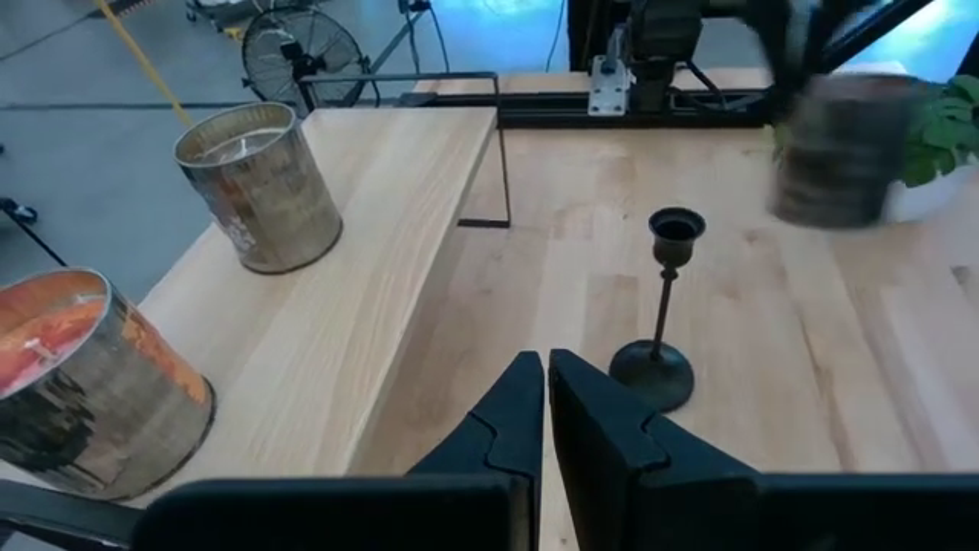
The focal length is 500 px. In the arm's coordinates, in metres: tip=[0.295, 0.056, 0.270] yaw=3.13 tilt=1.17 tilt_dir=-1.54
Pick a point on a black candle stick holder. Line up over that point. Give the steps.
Black candle stick holder: at (650, 366)
Spot straight below the gripper: below the picture
Error right in the picture ≈ 0.092 m
Error up in the picture ≈ 0.183 m
Picture right, in the arm's axes = (cos(yaw), sin(yaw)) = (cos(3.13), sin(3.13)) = (-1.000, 0.012)
Picture up, in the arm's axes = (-sin(yaw), cos(yaw)) = (-0.012, -1.000)
Move = error right × picture right + error up × picture up = 0.092 × (-1.000, 0.012) + 0.183 × (-0.012, -1.000) = (-0.094, -0.182) m
Target = tip + move = (0.295, 0.056) + (-0.094, -0.182) = (0.201, -0.126) m
Distance to move = √((-0.094)² + (-0.182)²) = 0.205 m
Lined up before the move (within 0.02 m)? 0.205 ≥ 0.02, so no
